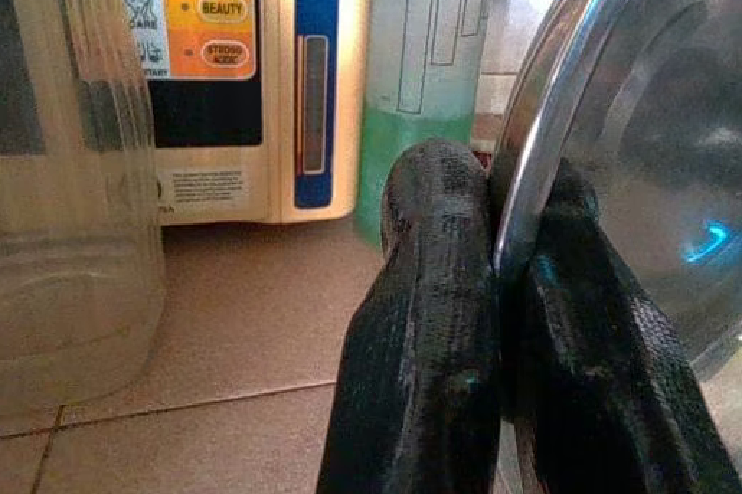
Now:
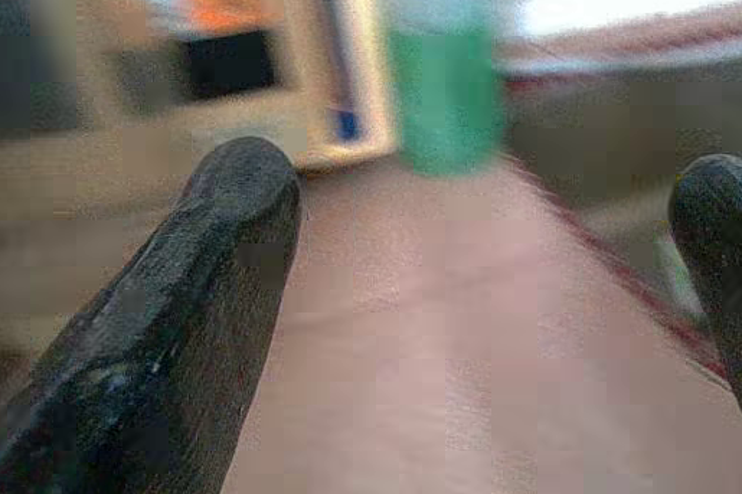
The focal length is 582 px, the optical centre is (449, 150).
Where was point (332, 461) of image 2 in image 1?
out of view
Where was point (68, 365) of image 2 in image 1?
on the gripper
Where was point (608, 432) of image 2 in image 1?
out of view
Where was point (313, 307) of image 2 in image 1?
[238, 383]
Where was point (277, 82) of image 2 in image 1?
[248, 138]
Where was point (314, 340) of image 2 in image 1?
[233, 422]
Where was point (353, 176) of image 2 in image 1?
[301, 237]
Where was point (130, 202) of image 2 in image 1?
[65, 244]
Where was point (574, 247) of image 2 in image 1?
hidden
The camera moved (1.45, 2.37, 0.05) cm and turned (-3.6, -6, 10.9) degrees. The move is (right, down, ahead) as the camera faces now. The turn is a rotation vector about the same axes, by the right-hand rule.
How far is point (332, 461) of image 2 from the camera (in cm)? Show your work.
Match in image 1: out of view, so can't triangulate
Depth ≈ 17.8 cm
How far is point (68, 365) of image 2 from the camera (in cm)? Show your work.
Match in image 1: it moves with the camera, so can't triangulate
Depth ≈ 5.6 cm
